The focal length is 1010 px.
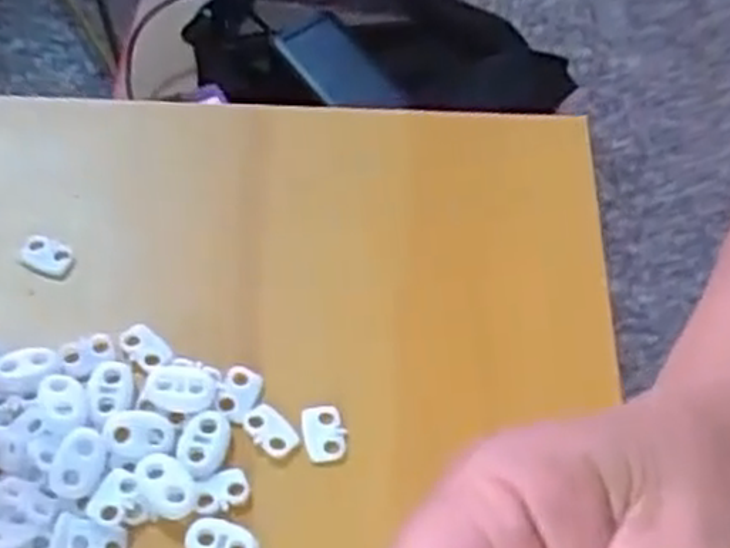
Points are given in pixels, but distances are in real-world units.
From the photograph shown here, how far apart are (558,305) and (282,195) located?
144mm

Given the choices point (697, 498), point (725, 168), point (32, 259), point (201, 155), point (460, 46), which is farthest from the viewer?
point (725, 168)

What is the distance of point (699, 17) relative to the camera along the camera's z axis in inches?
47.95

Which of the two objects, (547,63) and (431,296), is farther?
(547,63)

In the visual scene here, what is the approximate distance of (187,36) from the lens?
78.7 centimetres

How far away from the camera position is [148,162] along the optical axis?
419 mm

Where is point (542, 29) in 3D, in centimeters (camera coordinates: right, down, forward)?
(19.5, -27.1, 117.3)

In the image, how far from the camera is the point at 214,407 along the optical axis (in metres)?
0.320

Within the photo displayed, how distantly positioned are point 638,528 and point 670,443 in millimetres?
20

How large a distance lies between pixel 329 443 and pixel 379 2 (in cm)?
53.1

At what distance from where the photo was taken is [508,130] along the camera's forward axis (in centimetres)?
40.7

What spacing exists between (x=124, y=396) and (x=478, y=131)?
0.580 feet

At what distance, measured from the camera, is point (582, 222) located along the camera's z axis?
45.0cm

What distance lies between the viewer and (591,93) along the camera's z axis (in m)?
1.113

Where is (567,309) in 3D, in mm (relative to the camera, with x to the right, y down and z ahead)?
(94, 17, 491)

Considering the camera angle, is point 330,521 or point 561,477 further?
point 330,521

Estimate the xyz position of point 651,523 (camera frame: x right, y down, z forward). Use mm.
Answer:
(52, 46, 190)

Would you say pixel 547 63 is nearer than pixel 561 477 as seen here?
No

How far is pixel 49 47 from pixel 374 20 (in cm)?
50.2

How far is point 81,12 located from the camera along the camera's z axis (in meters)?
1.145

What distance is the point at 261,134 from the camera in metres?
0.405

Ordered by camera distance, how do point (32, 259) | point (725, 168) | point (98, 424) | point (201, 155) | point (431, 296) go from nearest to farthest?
point (98, 424)
point (32, 259)
point (201, 155)
point (431, 296)
point (725, 168)

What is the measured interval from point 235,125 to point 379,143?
58 millimetres
